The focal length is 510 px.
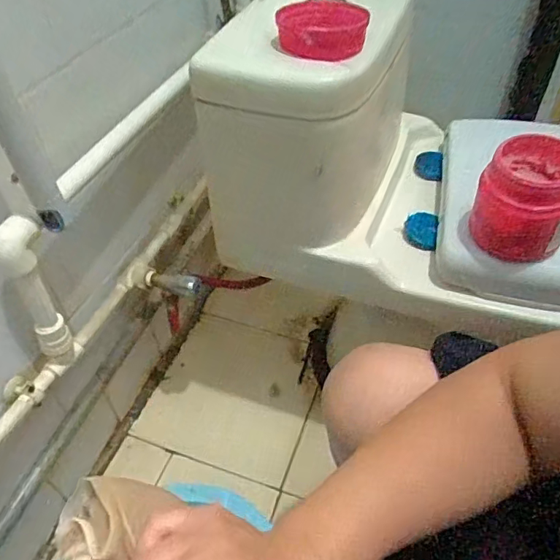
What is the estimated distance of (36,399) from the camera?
63.7 cm

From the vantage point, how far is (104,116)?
96.5cm

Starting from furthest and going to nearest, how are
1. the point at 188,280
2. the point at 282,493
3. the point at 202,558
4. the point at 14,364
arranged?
the point at 282,493
the point at 188,280
the point at 14,364
the point at 202,558

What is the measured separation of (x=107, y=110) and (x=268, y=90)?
22.85 inches

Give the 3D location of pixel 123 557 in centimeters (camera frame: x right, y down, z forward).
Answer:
(-8.7, 15.5, 28.8)

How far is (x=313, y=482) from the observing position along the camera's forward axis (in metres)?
0.866

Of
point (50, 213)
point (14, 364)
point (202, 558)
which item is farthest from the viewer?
point (14, 364)

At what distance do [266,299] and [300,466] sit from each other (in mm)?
351

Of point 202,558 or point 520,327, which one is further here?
point 520,327

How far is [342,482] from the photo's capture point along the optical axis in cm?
35.4

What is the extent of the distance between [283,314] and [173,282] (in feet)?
1.222

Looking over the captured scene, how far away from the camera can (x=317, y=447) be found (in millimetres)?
893

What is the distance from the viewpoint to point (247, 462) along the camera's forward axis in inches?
35.09

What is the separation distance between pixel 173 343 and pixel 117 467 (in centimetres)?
24.8

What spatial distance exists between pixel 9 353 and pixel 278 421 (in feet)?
1.565

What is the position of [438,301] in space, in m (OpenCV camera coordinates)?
(0.191, 0.026, 0.607)

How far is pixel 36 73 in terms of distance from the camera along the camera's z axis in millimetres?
868

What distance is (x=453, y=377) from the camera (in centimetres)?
39.5

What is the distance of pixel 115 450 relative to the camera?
3.027 feet

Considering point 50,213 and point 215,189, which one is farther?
point 215,189

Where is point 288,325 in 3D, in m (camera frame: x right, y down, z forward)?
(0.019, 0.097, 1.071)

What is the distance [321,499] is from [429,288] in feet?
1.102

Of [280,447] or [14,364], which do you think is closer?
[14,364]
